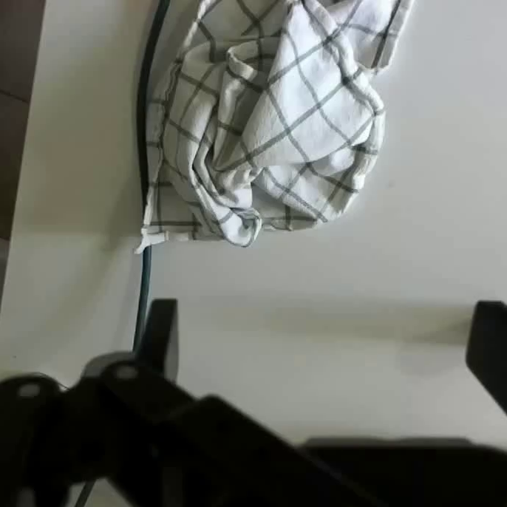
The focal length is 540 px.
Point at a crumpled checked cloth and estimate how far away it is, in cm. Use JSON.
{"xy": [277, 125], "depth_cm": 41.3}
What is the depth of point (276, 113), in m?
0.411
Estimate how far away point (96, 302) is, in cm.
58.9
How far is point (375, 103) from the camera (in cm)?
44.5
